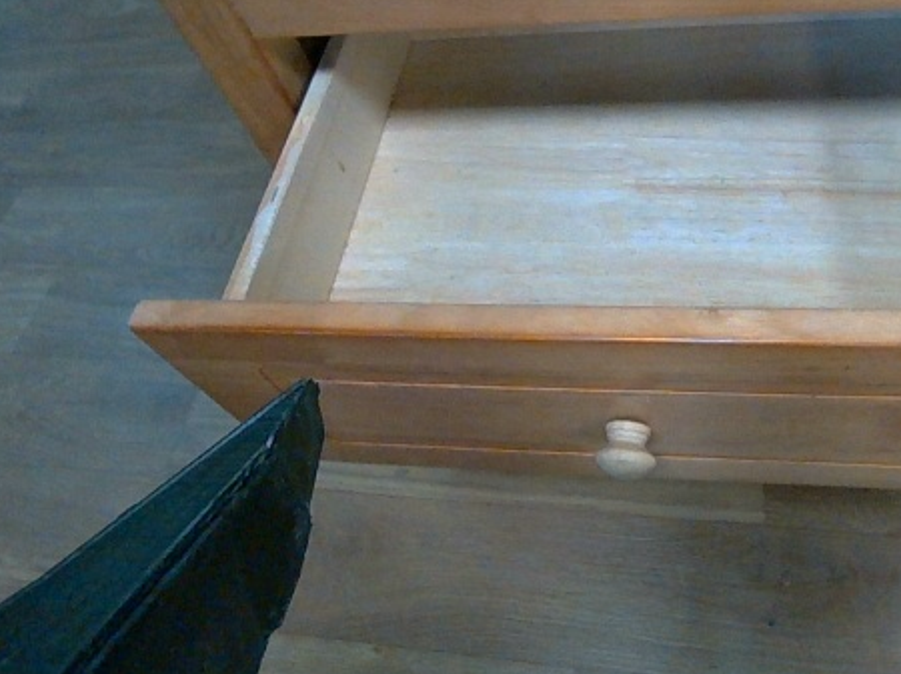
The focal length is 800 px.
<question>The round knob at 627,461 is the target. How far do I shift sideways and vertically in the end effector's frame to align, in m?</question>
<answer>You'd move 0.015 metres right and 0.167 metres down.</answer>
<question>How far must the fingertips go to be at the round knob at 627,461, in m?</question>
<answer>Something like 0.223 metres.</answer>
